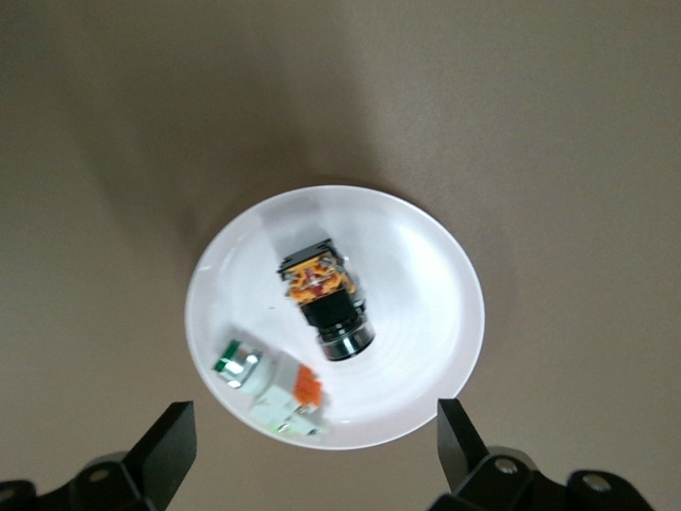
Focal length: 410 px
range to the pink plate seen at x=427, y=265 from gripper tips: 0.122 m
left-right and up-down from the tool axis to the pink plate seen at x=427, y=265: 0.063 m right, 0.044 m up
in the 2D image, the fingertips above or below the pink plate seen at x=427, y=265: below
